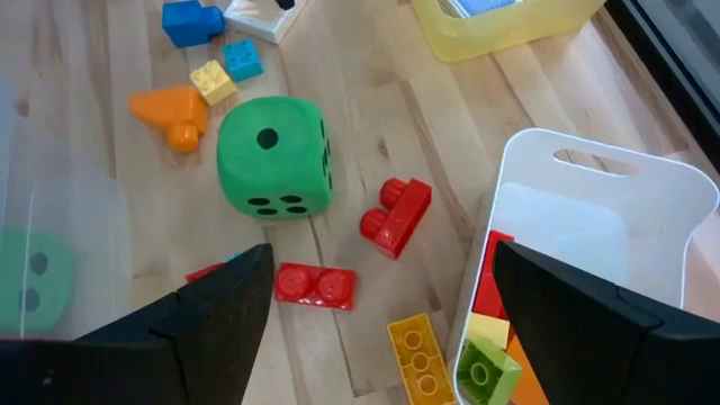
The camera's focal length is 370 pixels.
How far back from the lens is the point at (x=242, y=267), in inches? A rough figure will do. 3 inches
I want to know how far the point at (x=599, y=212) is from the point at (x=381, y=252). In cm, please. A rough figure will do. 19 centimetres
